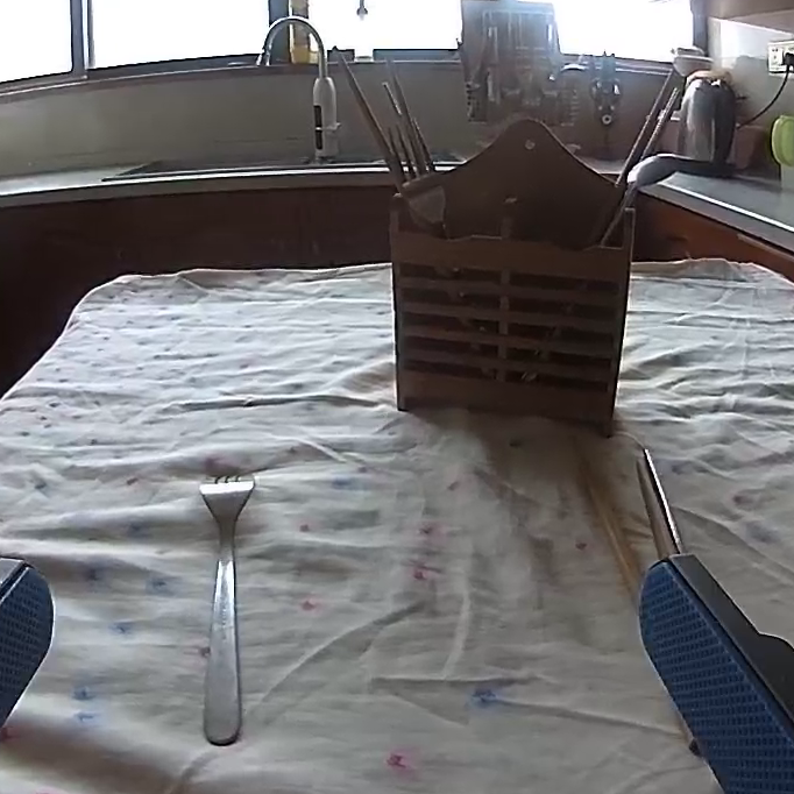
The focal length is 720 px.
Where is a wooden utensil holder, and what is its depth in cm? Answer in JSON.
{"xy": [500, 324], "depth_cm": 43.0}
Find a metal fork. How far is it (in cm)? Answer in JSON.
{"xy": [228, 493], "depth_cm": 35.8}
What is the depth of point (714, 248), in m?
1.07
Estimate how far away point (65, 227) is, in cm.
147.4
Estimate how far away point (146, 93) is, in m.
1.93
